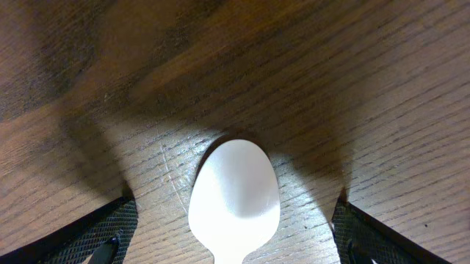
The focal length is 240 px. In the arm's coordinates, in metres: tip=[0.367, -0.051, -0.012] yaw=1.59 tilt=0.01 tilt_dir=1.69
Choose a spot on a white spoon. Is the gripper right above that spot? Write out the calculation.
White spoon: at (233, 215)
Where the gripper would land: (232, 218)
Gap right in the picture ≈ 0.000 m
Gap up in the picture ≈ 0.005 m
Picture right, in the arm's axes = (cos(yaw), sin(yaw)) = (cos(1.59), sin(1.59)) = (-0.019, 1.000)
Picture up, in the arm's axes = (-sin(yaw), cos(yaw)) = (-1.000, -0.019)
Move = gap right × picture right + gap up × picture up = 0.000 × (-0.019, 1.000) + 0.005 × (-1.000, -0.019) = (-0.005, 0.000) m
Goal = tip + move = (0.367, -0.051) + (-0.005, 0.000) = (0.362, -0.051) m
Length of the move = √((-0.005)² + 0.000²) = 0.005 m
Lined up (within 0.02 m)? 0.005 < 0.02, so yes
